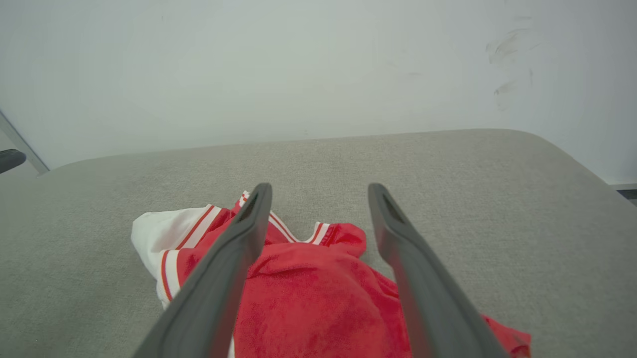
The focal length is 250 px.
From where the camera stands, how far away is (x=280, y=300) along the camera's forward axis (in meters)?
0.167

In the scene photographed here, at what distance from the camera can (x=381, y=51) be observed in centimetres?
52.9

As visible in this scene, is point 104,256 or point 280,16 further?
point 280,16

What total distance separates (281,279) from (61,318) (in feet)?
0.820

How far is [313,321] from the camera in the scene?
156 millimetres

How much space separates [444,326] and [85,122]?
3.241ft

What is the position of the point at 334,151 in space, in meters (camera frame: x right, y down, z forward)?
(0.031, -0.043, 0.424)

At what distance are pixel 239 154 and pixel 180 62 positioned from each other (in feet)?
1.048

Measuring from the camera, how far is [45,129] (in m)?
0.729

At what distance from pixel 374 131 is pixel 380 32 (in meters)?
0.223

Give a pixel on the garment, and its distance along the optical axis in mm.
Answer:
(308,293), 165 mm

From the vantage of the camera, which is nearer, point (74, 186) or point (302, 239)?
point (302, 239)

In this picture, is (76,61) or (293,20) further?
(76,61)

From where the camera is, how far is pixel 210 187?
1.219 feet

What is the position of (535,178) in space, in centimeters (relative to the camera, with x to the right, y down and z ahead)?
(29.1, 0.3, 31.2)

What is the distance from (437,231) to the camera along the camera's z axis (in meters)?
0.258

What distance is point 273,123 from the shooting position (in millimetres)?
647

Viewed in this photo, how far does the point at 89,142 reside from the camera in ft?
2.438
